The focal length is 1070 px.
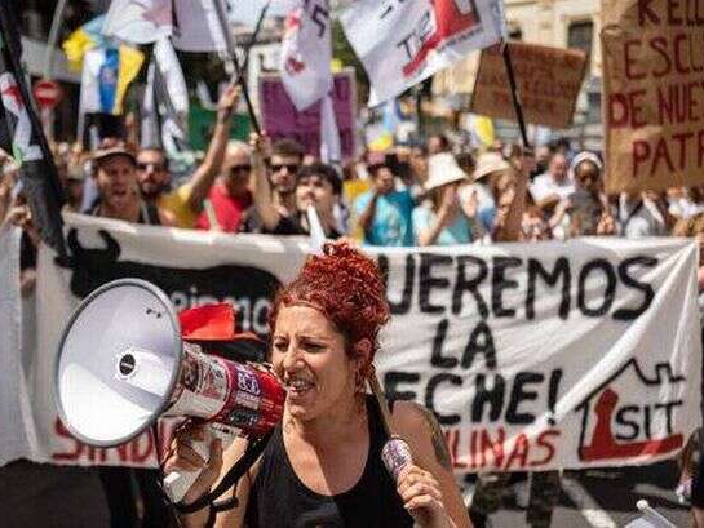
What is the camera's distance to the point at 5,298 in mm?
4385

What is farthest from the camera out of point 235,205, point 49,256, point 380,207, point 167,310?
point 380,207

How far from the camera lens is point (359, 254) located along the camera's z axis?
2.13 metres

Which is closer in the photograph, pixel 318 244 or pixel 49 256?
pixel 318 244

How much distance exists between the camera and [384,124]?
596 inches

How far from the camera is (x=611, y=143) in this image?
465 centimetres

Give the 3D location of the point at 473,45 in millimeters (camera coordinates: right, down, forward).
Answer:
(536, -964, 4729)

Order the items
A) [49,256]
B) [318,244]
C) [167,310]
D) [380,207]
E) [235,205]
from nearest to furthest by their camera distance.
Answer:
[167,310]
[318,244]
[49,256]
[235,205]
[380,207]

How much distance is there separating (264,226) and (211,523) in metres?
2.74

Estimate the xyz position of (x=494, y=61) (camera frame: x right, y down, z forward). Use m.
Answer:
(0.86, -1.22, 6.45)

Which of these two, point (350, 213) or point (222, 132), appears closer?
point (222, 132)

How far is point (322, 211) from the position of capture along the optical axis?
198 inches

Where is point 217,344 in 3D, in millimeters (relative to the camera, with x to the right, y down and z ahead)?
(-395, 236, 3160)

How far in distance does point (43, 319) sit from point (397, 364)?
149 centimetres

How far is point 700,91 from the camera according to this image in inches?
187

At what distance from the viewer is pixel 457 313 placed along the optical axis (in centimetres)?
459

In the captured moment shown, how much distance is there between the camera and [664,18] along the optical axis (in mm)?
4706

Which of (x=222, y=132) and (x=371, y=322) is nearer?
(x=371, y=322)

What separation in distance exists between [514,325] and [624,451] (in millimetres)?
722

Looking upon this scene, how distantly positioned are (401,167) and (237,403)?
8044mm

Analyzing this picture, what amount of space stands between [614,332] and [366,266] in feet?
9.02

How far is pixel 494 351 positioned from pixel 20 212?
2.05 metres

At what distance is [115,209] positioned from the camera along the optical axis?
458cm
